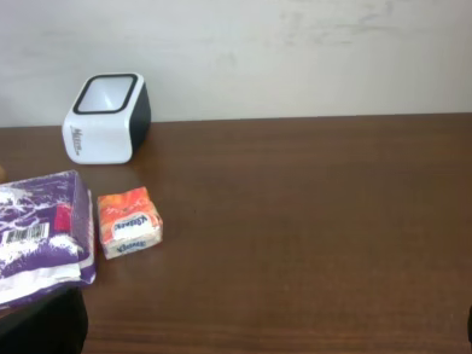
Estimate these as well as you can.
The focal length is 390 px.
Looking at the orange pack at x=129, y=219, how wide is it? 0.052m.
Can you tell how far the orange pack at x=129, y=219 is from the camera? 0.369m.
